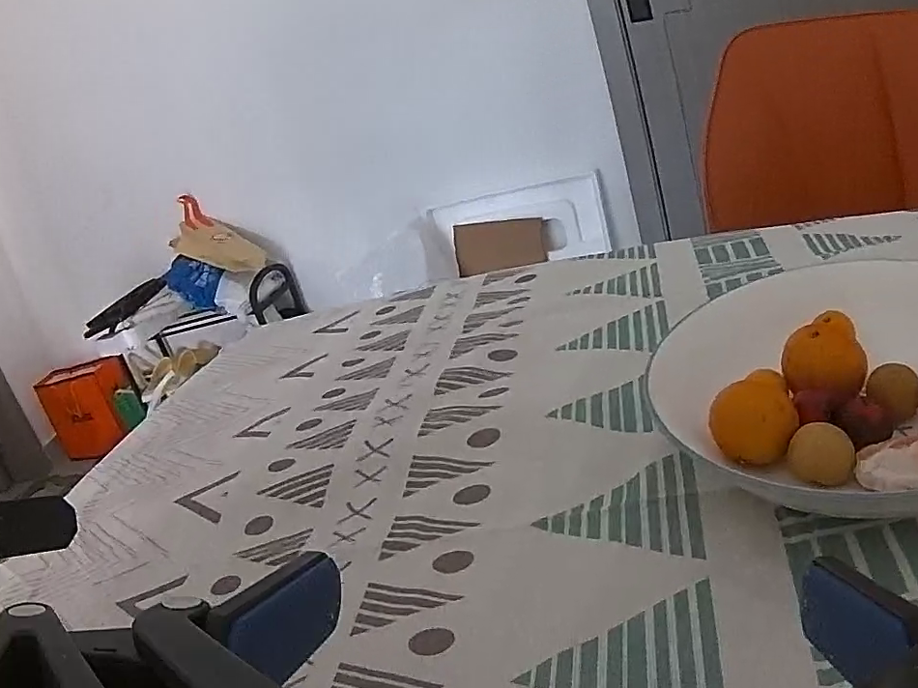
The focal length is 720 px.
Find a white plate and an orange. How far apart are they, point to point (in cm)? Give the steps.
White plate: pixel (913, 309), depth ≈ 35.2 cm
Orange: pixel (752, 417), depth ≈ 28.8 cm
Gap across the image ≈ 12.2 cm
Depth gap = 35.2 - 28.8 = 6.4 cm
Straight-line distance = √(gap across the image² + depth gap²) = √(12.2² + 6.4²) = 13.8 cm
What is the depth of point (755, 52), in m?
0.733
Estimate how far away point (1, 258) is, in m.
2.055
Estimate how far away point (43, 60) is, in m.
1.694
